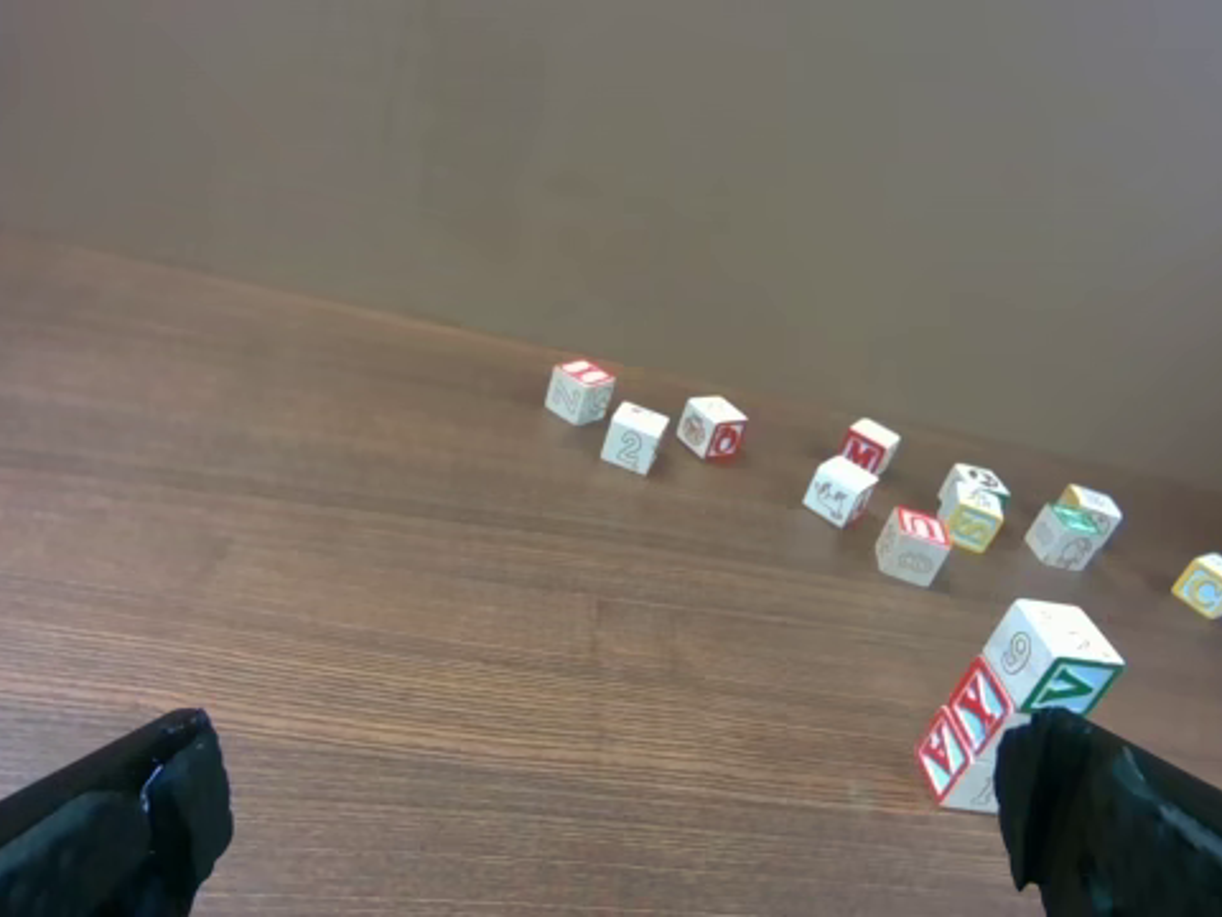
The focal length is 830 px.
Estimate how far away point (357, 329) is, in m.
0.568
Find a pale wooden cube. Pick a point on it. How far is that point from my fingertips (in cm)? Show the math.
Where the fingertips would meet: pixel (617, 752), depth ≈ 9.5 cm
Pale wooden cube: pixel (637, 429), depth ≈ 48.7 cm
Forward = object depth − fingertip depth = 48.7 − 9.5 = 39.2 cm
Right of the fingertips ≈ 0.8 cm
Down from the fingertips ≈ -5.2 cm
Total distance = √(forward² + right² + down²) = √(39.2² + 0.8² + (-5.2)²) = 39.6 cm
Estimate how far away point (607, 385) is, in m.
0.529
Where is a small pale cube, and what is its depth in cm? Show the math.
Location: (915, 543)
Edge pixels: (882, 535), (944, 558)
Apparent size = √((944 − 882)² + (558 − 535)²) = 66 px
Actual size ≈ 3.6 cm
Depth = focal length × actual size / apparent size = 830 × 3.6 / 66 = 45.3 cm
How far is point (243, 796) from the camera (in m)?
0.260
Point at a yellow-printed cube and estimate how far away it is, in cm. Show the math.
Location: (971, 510)
Edge pixels: (955, 544), (983, 487)
Apparent size = √((983 − 955)² + (544 − 487)²) = 64 px
Actual size ≈ 4.2 cm
Depth = focal length × actual size / apparent size = 830 × 4.2 / 64 = 54.5 cm
